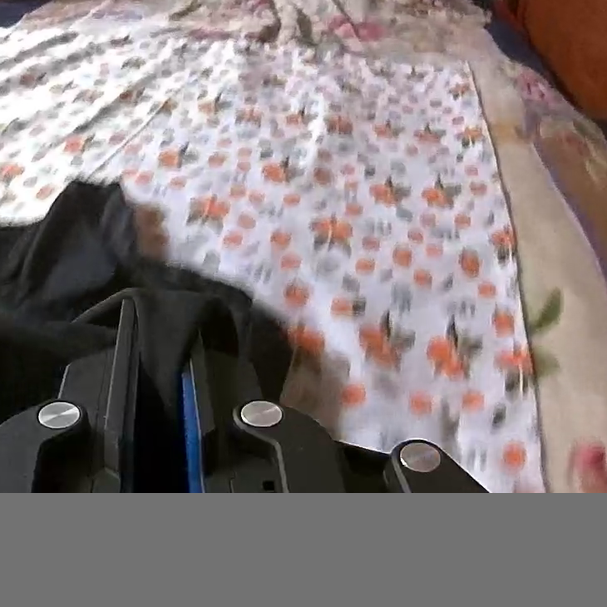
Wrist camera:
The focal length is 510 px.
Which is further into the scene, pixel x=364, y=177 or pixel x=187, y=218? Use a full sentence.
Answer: Seen from the camera, of pixel x=364, y=177 and pixel x=187, y=218 the further one is pixel x=364, y=177.
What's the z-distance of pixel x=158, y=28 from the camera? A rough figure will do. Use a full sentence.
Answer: The distance between the lens and pixel x=158, y=28 is 42 inches.
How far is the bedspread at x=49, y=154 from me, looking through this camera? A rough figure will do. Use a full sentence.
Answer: In this image, the depth of the bedspread at x=49, y=154 is roughly 24 inches.
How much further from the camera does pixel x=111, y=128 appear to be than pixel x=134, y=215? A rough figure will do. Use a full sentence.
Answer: The distance from the camera to pixel x=111, y=128 exceeds that to pixel x=134, y=215 by 6 inches.
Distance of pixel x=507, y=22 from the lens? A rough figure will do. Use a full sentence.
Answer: The scene depth at pixel x=507, y=22 is 52 inches.
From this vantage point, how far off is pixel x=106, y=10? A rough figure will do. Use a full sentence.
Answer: In camera coordinates, pixel x=106, y=10 has a depth of 46 inches.
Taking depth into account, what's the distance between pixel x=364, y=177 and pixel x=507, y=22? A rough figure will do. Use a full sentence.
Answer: Pixel x=507, y=22 lies at a distance from pixel x=364, y=177 of about 41 inches.
